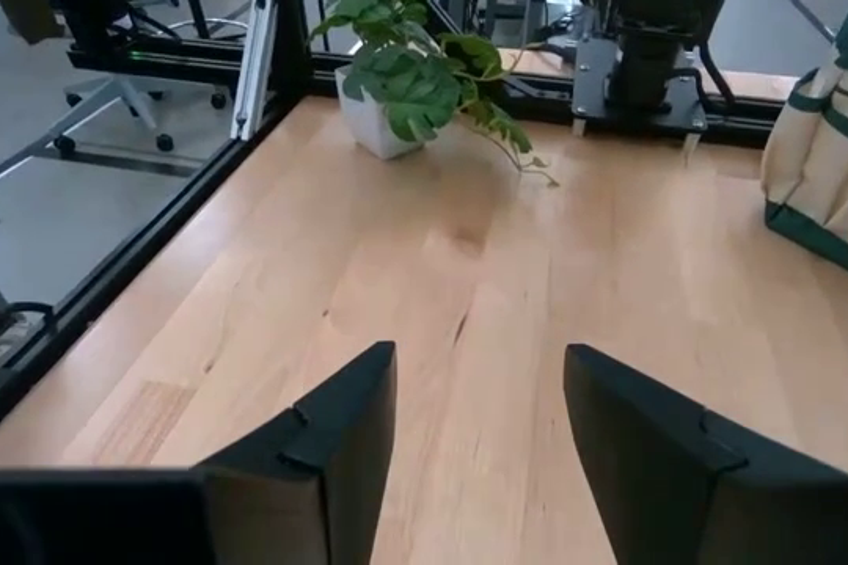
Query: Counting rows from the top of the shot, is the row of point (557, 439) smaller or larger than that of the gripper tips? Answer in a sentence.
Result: The row number is larger for point (557, 439).
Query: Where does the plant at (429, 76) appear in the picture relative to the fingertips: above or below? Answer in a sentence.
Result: The plant at (429, 76) appears above the fingertips in the picture.
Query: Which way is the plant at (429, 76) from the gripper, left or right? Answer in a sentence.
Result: To grasp the plant at (429, 76), the jaws have to slide left.
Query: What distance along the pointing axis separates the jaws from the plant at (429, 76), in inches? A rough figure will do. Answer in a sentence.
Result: Ignoring sideways offset, the plant at (429, 76) is ahead of the fingertips along the gripper's pointing direction by 12 inches.
